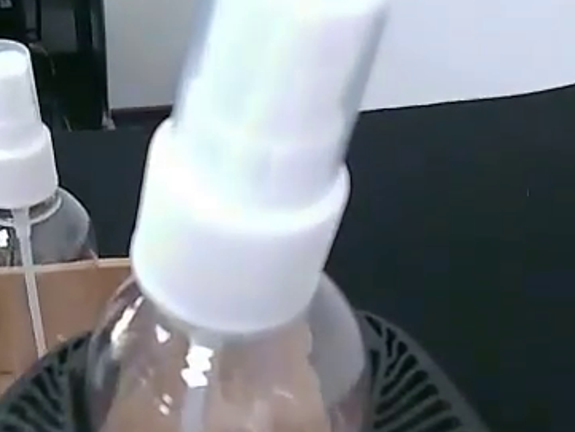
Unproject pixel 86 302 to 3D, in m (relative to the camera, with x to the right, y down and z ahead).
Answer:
(-0.062, 0.027, 0.222)

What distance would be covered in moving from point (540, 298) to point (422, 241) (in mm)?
60

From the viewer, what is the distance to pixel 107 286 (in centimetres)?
25.2

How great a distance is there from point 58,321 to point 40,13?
1.252 metres

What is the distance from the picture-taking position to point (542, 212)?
38.6 centimetres

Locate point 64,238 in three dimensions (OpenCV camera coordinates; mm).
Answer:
(-63, 6, 203)

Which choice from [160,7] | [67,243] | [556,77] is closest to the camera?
[67,243]

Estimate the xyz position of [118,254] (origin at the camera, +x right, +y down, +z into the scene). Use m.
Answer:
(-0.078, 0.018, 0.330)

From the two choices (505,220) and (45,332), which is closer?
(45,332)

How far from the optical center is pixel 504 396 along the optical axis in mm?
284

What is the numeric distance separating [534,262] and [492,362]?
7.5 centimetres

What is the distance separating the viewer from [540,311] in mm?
325

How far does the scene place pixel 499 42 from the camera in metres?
0.659

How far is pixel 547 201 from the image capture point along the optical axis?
39.4 cm

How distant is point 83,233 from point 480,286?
19.5 centimetres

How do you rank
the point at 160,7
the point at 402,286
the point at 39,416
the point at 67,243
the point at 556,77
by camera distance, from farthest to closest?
1. the point at 160,7
2. the point at 556,77
3. the point at 402,286
4. the point at 67,243
5. the point at 39,416

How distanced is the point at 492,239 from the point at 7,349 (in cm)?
23.8

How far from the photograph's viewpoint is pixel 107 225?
13.64 inches

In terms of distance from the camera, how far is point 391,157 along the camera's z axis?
1.366ft

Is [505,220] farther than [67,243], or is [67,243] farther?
[505,220]

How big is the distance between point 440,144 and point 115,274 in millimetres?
243

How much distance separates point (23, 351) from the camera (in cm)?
22.1

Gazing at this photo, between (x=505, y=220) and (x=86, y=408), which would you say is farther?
(x=505, y=220)
